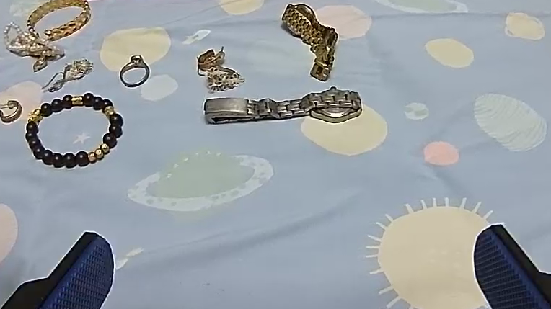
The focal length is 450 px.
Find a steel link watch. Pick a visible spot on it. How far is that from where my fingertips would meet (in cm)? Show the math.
Where the fingertips would meet: at (293, 223), depth ≈ 12.9 cm
Steel link watch: at (284, 106), depth ≈ 25.9 cm
Ahead = object depth − fingertip depth = 25.9 − 12.9 = 13.0 cm
Right of the fingertips ≈ -0.4 cm
Down from the fingertips ≈ -3.3 cm
Straight-line distance = √(ahead² + right² + down²) = √(13.0² + (-0.4)² + (-3.3)²) = 13.4 cm
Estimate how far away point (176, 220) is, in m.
0.21
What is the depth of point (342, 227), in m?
0.20
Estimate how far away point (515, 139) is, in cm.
23.8
